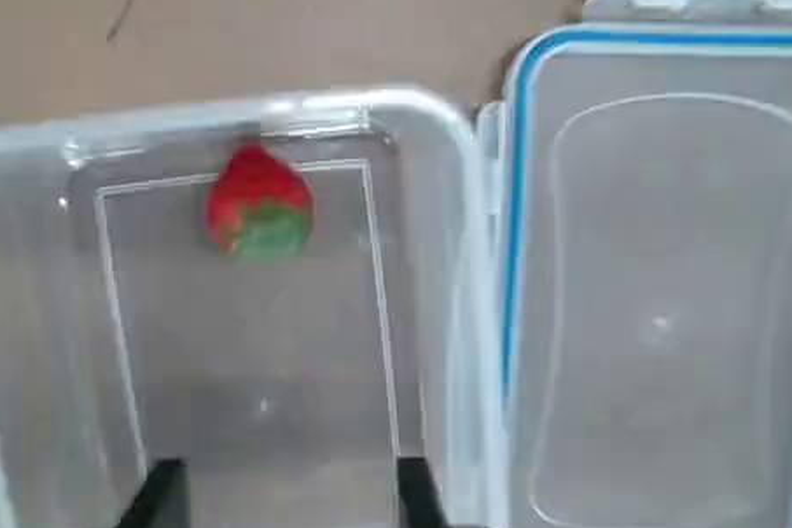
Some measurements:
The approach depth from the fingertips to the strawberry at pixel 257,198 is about 4 centimetres.
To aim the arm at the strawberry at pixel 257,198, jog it 1 centimetre left and 6 centimetres up.
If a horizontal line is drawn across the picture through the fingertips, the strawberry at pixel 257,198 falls above it.
